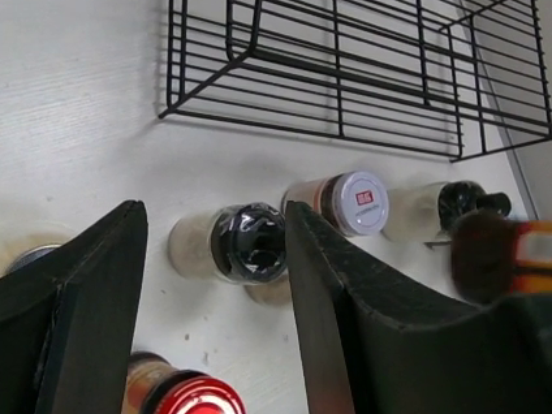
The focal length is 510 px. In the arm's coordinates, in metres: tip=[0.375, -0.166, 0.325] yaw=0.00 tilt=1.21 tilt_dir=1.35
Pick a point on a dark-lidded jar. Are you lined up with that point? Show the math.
Dark-lidded jar: pixel (233, 244)
Where the gripper would land if lowered straight down: (42, 263)
Error right in the image ~ 0.117 m
Error up in the image ~ 0.011 m
Image right, in the arm's axes = (cos(yaw), sin(yaw)) = (cos(0.00), sin(0.00)) = (1.000, 0.000)
Image up, in the arm's axes = (-sin(yaw), cos(yaw)) = (0.000, 1.000)
Move = error right * image right + error up * image up = 0.117 * (1.000, 0.000) + 0.011 * (0.000, 1.000) = (0.117, 0.011) m
New position = tip + move = (0.375, -0.166) + (0.117, 0.011) = (0.492, -0.155) m
Distance to move = sqrt(0.117**2 + 0.011**2) = 0.118 m
Lined up (within 0.02 m)? 0.118 >= 0.02, so no
